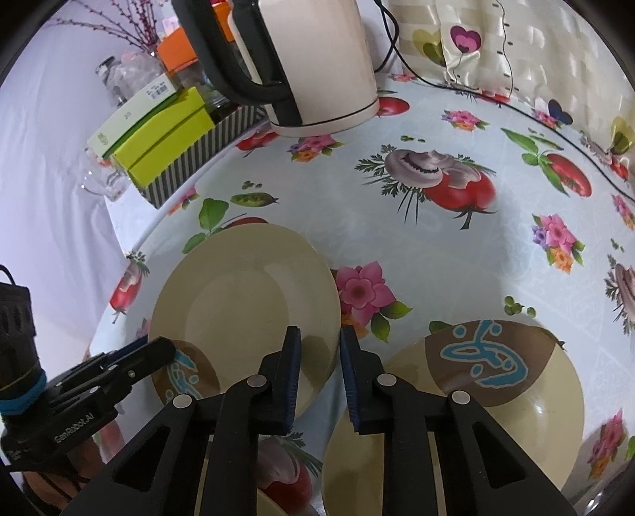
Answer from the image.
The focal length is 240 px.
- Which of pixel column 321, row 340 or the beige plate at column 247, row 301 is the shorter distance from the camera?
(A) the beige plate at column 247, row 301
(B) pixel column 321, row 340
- B
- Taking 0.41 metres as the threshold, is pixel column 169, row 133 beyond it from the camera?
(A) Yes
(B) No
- B
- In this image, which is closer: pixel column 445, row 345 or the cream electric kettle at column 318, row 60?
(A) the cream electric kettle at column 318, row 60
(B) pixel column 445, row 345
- B
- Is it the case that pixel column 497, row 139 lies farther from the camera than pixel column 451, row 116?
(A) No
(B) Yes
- A
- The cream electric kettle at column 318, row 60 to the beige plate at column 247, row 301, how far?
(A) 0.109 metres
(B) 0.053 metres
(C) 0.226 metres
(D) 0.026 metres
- C
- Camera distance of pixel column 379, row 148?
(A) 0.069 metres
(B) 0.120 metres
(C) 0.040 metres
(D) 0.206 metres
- D
